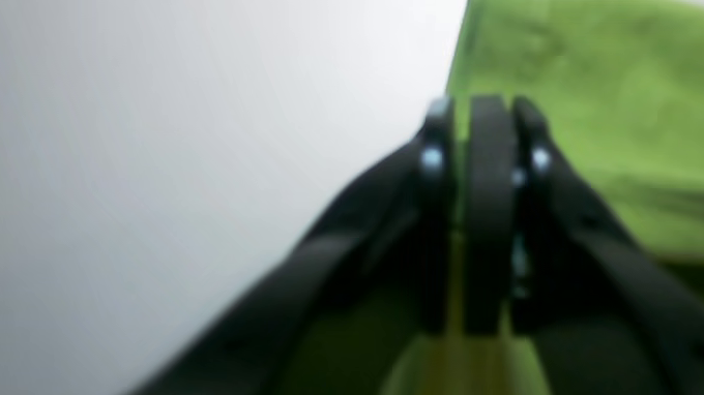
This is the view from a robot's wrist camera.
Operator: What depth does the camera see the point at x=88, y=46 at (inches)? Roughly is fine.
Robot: 8
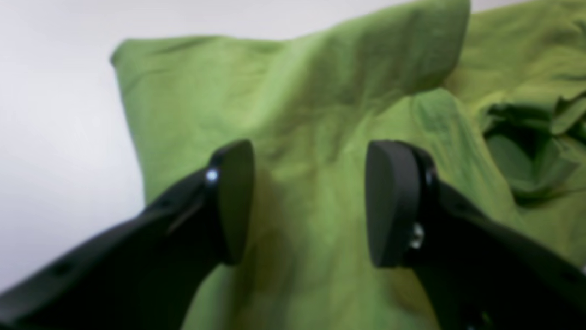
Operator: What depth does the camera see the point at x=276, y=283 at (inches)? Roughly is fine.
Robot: 5
